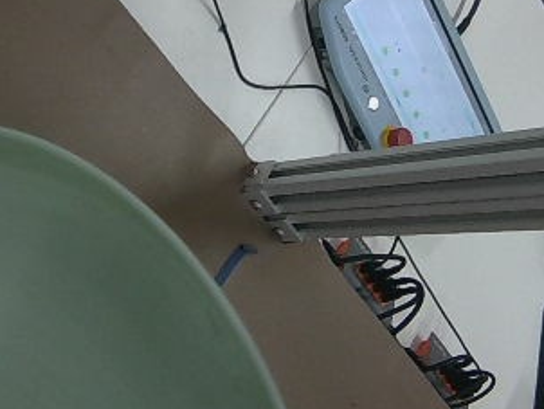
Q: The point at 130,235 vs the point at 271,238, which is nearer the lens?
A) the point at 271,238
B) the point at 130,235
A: B
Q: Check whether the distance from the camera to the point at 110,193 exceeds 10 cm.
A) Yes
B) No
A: A
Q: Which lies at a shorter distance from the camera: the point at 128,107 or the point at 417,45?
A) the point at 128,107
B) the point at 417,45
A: A
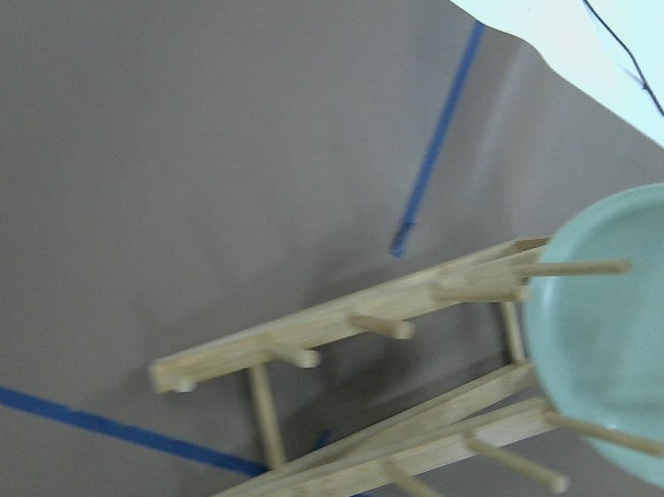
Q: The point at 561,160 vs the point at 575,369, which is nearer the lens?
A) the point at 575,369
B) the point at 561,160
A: A
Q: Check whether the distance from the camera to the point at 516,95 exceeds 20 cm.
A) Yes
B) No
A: A
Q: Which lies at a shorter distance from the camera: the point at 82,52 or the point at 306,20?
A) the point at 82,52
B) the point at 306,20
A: A
